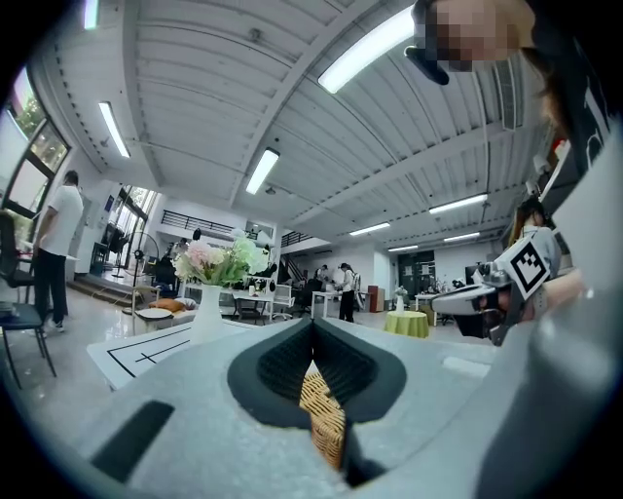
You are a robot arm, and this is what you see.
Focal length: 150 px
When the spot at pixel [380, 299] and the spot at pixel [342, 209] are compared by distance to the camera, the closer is the spot at pixel [342, 209].
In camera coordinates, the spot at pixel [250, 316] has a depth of 2.55 m.
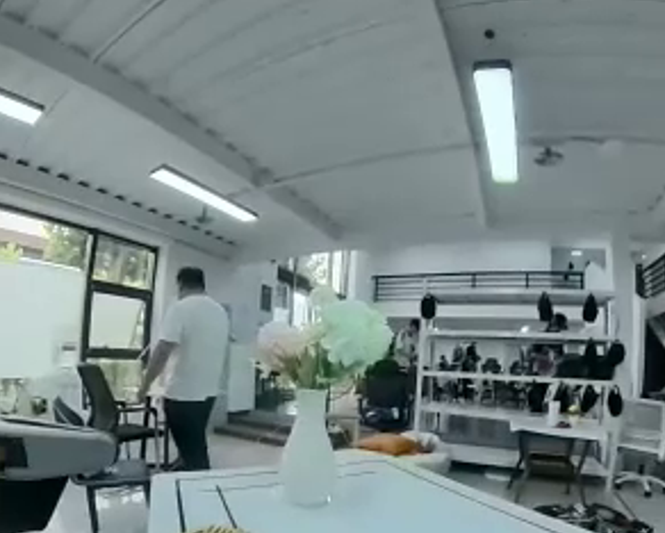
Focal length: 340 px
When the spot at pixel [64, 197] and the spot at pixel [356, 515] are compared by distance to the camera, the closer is the spot at pixel [356, 515].
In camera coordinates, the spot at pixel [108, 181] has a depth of 3.70 m.
